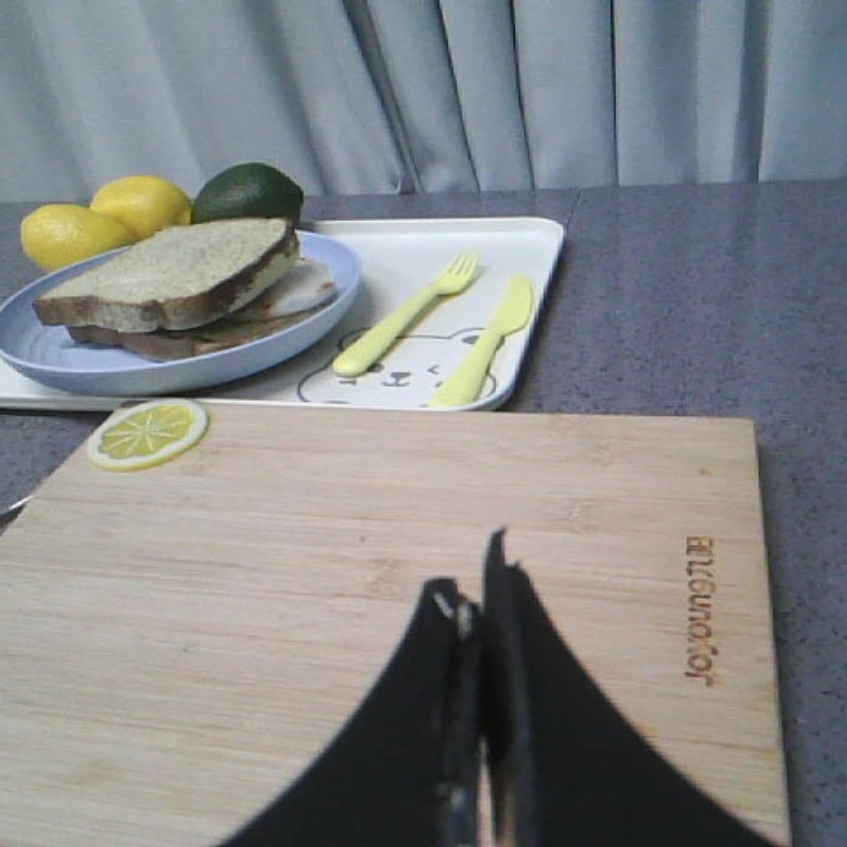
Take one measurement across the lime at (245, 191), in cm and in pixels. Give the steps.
True span ≈ 7.4 cm
Edge pixels: (200, 191), (302, 193)
Span in the image = sqrt((302 - 200)^2 + (193 - 191)^2) = 102 px
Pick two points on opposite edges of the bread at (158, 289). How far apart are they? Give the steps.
True span ≈ 13.3 cm
Edge pixels: (87, 325), (291, 223)
Span in the image = sqrt((291 - 87)^2 + (325 - 223)^2) = 228 px
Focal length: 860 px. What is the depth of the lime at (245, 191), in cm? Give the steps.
Distance = focal length * true span / span in the image = 860 * 7.4 / 102 = 62.4 cm
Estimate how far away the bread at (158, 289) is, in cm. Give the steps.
Distance = focal length * true span / span in the image = 860 * 13.3 / 228 = 50.2 cm
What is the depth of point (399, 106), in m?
0.73
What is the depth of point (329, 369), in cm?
50.8
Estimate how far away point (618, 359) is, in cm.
48.6
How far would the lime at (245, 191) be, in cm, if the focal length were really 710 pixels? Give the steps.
Distance = focal length * true span / span in the image = 710 * 7.4 / 102 = 51.5 cm
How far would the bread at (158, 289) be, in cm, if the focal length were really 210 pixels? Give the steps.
Distance = focal length * true span / span in the image = 210 * 13.3 / 228 = 12.2 cm
